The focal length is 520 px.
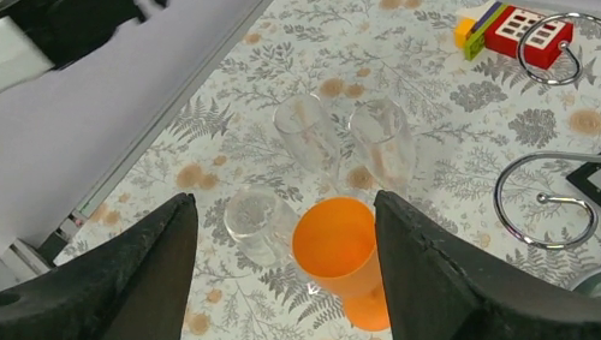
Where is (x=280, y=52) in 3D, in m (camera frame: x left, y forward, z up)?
(0.036, 0.908, 0.208)

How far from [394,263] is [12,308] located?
8.2 cm

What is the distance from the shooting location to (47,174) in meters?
0.872

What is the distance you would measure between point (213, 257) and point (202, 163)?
0.559 feet

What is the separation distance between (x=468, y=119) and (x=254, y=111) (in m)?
0.335

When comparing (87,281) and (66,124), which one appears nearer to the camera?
(87,281)

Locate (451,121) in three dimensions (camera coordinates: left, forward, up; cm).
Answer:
(-20.5, 71.2, 6.6)

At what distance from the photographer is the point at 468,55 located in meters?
0.759

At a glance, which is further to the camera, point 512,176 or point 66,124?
point 66,124

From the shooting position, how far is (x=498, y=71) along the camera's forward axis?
0.731 m

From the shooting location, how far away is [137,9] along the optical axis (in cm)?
33.5

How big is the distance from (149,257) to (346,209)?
419 millimetres

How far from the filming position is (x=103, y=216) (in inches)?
32.68

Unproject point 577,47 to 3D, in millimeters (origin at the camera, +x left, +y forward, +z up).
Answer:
(-380, 710, 169)

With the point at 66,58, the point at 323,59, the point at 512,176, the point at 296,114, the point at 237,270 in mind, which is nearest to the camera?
the point at 66,58

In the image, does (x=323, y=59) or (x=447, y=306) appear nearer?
(x=447, y=306)

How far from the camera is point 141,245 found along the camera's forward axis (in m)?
0.102

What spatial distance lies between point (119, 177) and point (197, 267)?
261 millimetres

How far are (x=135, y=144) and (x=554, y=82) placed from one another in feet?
2.232

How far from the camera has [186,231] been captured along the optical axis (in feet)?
0.436

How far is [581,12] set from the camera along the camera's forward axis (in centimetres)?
74.1

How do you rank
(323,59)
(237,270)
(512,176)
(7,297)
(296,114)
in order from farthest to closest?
(323,59), (296,114), (237,270), (512,176), (7,297)

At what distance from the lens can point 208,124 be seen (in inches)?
34.13
